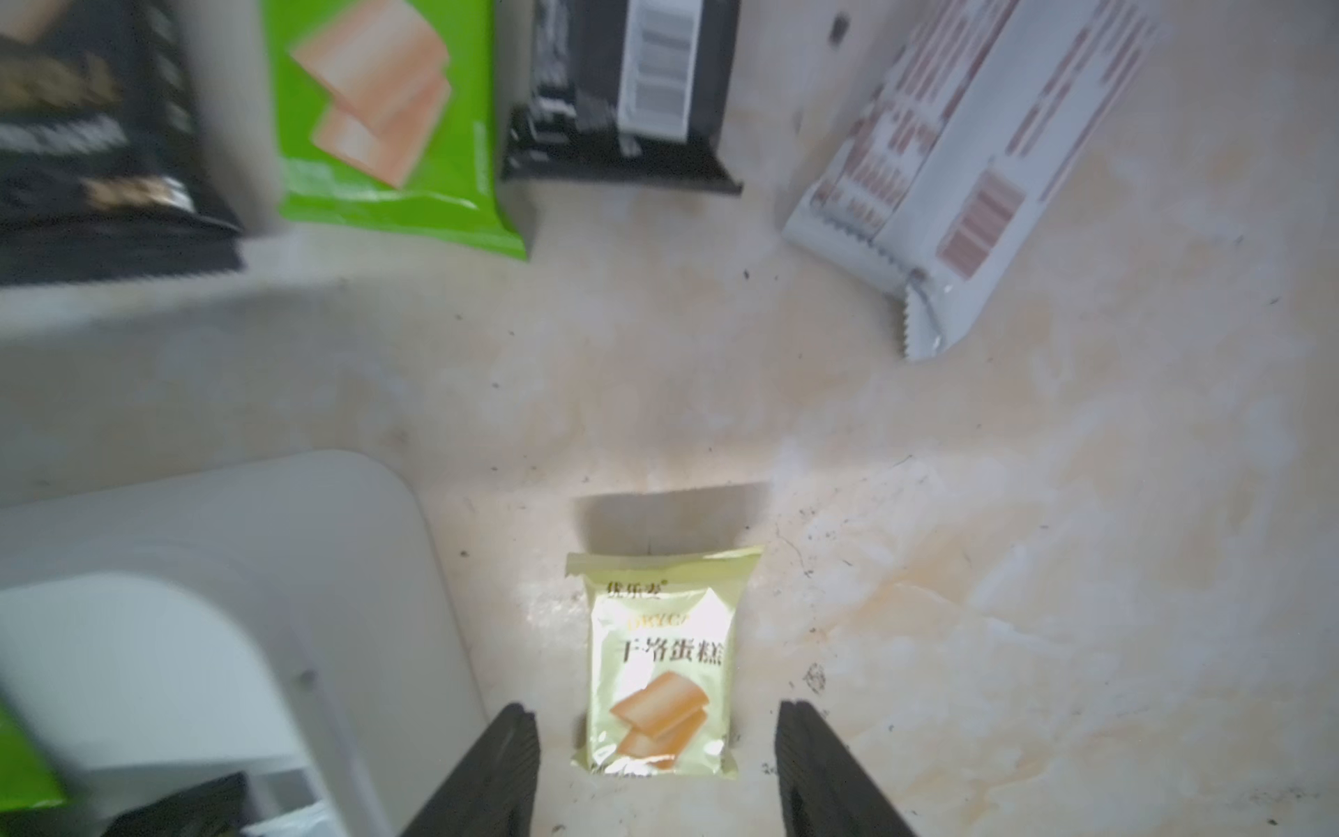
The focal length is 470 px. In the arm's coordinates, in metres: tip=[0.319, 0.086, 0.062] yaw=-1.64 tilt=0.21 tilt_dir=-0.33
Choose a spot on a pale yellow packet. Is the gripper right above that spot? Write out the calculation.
Pale yellow packet: at (662, 660)
Where the gripper would land: (656, 598)
Gap right in the picture ≈ 0.001 m
Gap up in the picture ≈ -0.019 m
Picture right, in the arm's axes = (cos(yaw), sin(yaw)) = (cos(-1.64), sin(-1.64)) = (-0.069, -0.998)
Picture up, in the arm's axes = (-sin(yaw), cos(yaw)) = (0.998, -0.069)
Move = gap right * picture right + gap up * picture up = 0.001 * (-0.069, -0.998) + (-0.019) * (0.998, -0.069) = (-0.019, 0.000) m
New position = tip + move = (0.319, 0.086) + (-0.019, 0.000) = (0.300, 0.086) m
Length of the move = sqrt((-0.019)^2 + 0.000^2) = 0.019 m
Lined up (within 0.02 m)? 0.019 < 0.02, so yes
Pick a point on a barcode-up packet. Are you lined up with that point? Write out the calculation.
Barcode-up packet: at (637, 95)
Where the gripper would land: (656, 598)
Gap right in the picture ≈ -0.005 m
Gap up in the picture ≈ 0.111 m
Picture right, in the arm's axes = (cos(yaw), sin(yaw)) = (cos(-1.64), sin(-1.64)) = (-0.069, -0.998)
Picture up, in the arm's axes = (-sin(yaw), cos(yaw)) = (0.998, -0.069)
Move = gap right * picture right + gap up * picture up = -0.005 * (-0.069, -0.998) + 0.111 * (0.998, -0.069) = (0.111, -0.003) m
New position = tip + move = (0.319, 0.086) + (0.111, -0.003) = (0.430, 0.083) m
Length of the move = sqrt(0.111^2 + (-0.003)^2) = 0.111 m
Lined up (within 0.02 m)? 0.111 >= 0.02, so no
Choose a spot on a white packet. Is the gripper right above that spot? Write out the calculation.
White packet: at (964, 144)
Where the gripper would land: (656, 598)
Gap right in the picture ≈ 0.068 m
Gap up in the picture ≈ 0.106 m
Picture right, in the arm's axes = (cos(yaw), sin(yaw)) = (cos(-1.64), sin(-1.64)) = (-0.069, -0.998)
Picture up, in the arm's axes = (-sin(yaw), cos(yaw)) = (0.998, -0.069)
Move = gap right * picture right + gap up * picture up = 0.068 * (-0.069, -0.998) + 0.106 * (0.998, -0.069) = (0.101, -0.075) m
New position = tip + move = (0.319, 0.086) + (0.101, -0.075) = (0.420, 0.011) m
Length of the move = sqrt(0.101^2 + (-0.075)^2) = 0.126 m
Lined up (within 0.02 m)? 0.126 >= 0.02, so no
